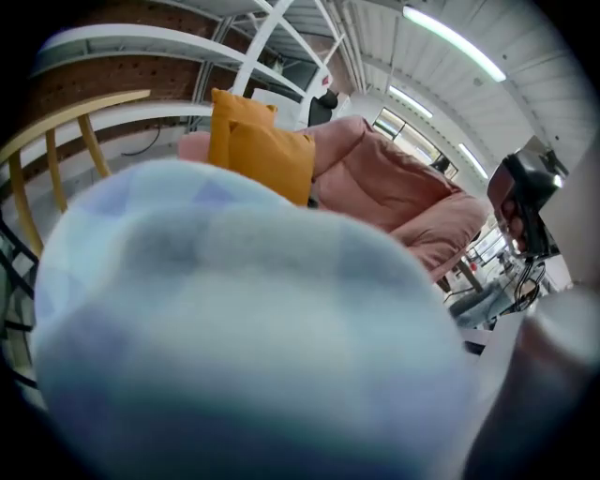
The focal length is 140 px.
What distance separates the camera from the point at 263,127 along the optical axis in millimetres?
205

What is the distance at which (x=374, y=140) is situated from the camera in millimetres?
425

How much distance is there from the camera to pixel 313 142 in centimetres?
27.2

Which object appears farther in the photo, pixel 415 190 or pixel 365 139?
pixel 365 139

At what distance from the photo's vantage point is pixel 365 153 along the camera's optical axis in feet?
1.463

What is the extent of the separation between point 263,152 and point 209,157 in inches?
6.67

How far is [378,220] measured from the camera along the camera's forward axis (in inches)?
15.88

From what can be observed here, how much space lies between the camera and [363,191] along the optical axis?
453 mm

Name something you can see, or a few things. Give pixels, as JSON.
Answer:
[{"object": "cloth", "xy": [245, 328]}]

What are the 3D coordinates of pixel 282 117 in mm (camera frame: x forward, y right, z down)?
(996, -177, -1052)

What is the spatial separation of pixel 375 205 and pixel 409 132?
5.779 meters

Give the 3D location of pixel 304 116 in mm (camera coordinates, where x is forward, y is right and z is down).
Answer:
(1526, 13, -1619)

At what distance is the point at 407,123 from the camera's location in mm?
3314

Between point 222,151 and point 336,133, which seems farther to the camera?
point 336,133

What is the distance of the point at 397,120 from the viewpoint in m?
3.370

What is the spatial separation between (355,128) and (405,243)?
0.483 metres

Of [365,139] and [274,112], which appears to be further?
[365,139]

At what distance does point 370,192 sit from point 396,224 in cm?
13.7
